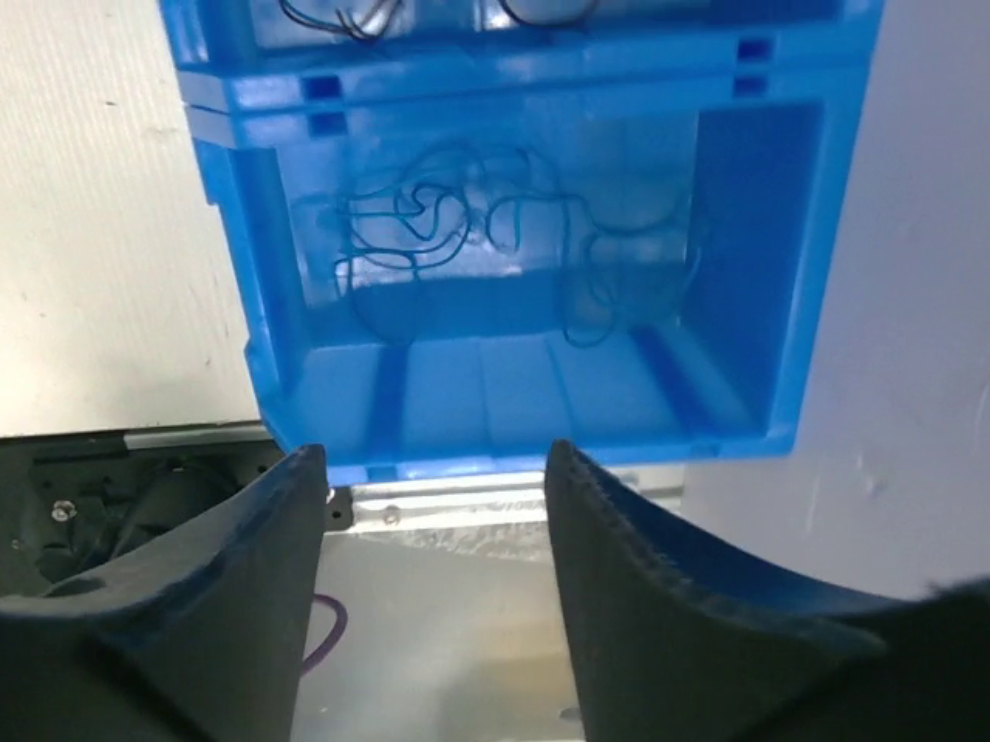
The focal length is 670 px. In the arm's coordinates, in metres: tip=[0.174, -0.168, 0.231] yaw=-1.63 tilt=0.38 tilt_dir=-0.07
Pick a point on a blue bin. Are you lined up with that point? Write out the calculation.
Blue bin: pixel (532, 258)
Where the gripper would land: (431, 204)
Error right in the picture ≈ 0.053 m
Error up in the picture ≈ -0.029 m
Picture right, in the arm's axes = (cos(yaw), sin(yaw)) = (cos(-1.63), sin(-1.63)) = (-0.059, -0.998)
Picture up, in the arm's axes = (-sin(yaw), cos(yaw)) = (0.998, -0.059)
Move = error right × picture right + error up × picture up = 0.053 × (-0.059, -0.998) + (-0.029) × (0.998, -0.059) = (-0.032, -0.051) m
New position = tip + move = (0.174, -0.168) + (-0.032, -0.051) = (0.142, -0.219) m
Length of the move = √((-0.032)² + (-0.051)²) = 0.060 m
Lined up (within 0.02 m)? 0.060 ≥ 0.02, so no
